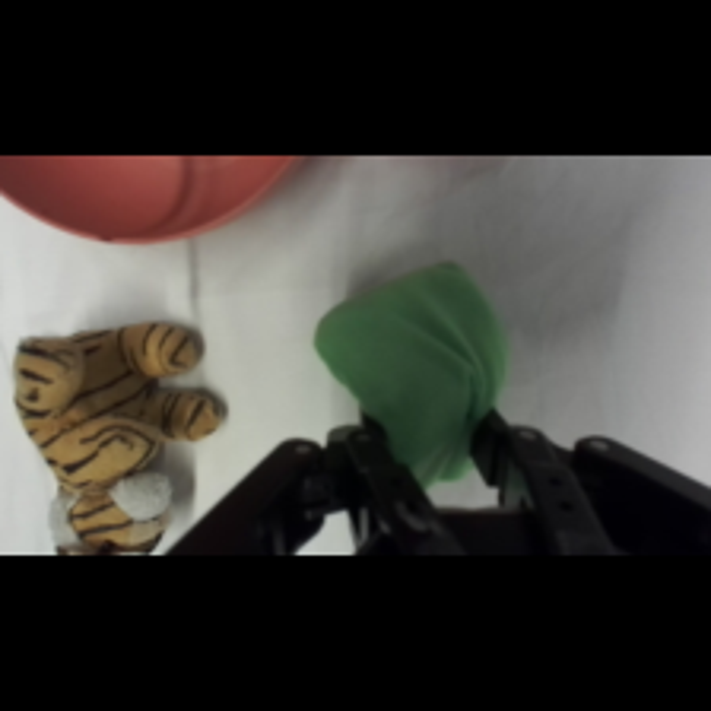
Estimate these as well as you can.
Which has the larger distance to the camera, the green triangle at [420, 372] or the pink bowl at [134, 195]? The pink bowl
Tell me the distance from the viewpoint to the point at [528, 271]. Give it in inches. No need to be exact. About 8 in
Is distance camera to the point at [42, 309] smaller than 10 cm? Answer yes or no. No
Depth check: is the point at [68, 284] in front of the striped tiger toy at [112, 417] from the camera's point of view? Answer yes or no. No
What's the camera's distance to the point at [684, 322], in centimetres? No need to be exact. About 19 cm
